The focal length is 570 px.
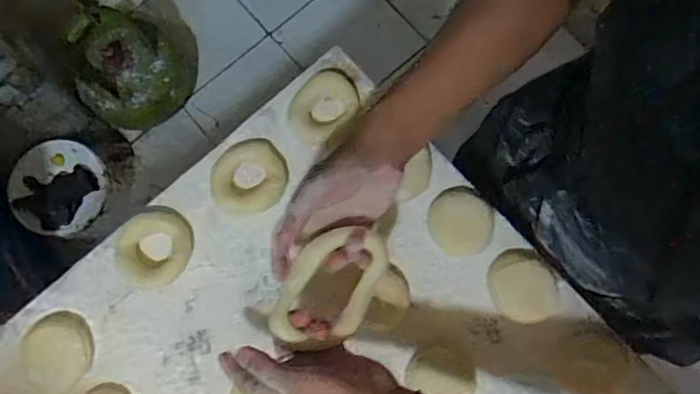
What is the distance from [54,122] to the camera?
1.245 meters

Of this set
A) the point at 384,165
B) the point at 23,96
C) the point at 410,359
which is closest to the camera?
the point at 384,165

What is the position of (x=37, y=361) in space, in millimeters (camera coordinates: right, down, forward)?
(-297, 156, 536)

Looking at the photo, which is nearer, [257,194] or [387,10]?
[257,194]

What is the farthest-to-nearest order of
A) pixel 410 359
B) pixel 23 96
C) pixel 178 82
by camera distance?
pixel 178 82, pixel 23 96, pixel 410 359

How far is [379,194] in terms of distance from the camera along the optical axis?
47.7cm

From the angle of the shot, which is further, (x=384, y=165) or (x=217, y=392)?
(x=217, y=392)

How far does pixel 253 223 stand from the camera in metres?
0.555

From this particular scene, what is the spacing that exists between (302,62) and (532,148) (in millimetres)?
1071

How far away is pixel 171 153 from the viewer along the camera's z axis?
1.465 meters

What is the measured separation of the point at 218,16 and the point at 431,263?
117.0 centimetres

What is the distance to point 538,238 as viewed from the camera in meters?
0.584

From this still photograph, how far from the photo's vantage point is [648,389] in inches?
20.41

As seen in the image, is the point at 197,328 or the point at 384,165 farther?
the point at 197,328

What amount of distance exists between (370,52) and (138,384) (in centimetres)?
120.9

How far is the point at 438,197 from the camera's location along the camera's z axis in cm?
56.2

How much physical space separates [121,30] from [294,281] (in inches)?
41.82

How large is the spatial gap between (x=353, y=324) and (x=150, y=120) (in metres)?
1.110

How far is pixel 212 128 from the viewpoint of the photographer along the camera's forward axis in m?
1.497

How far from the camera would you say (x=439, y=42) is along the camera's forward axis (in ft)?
1.525

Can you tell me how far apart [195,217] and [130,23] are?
0.970m

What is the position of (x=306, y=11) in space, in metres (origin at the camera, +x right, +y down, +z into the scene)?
(-0.117, -0.497, 1.512)

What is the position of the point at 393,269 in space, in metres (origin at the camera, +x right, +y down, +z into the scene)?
(0.041, 0.069, 0.535)
